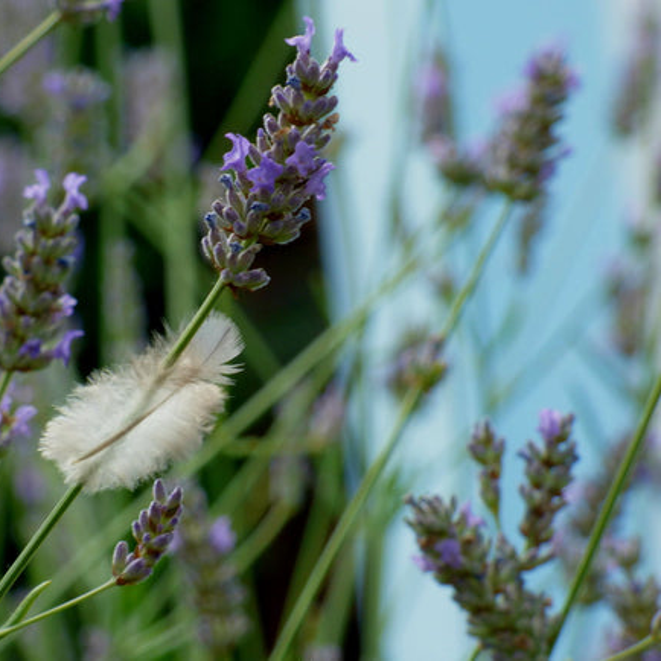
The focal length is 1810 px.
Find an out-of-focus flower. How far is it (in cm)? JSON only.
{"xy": [210, 574], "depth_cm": 42.0}
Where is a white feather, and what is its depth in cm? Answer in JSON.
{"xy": [143, 411], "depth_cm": 28.9}
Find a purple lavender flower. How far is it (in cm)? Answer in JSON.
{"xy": [274, 169], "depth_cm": 27.9}
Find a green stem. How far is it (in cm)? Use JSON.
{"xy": [38, 617], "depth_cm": 29.4}
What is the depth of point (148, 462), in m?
0.286
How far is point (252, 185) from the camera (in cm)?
28.3
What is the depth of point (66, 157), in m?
0.527
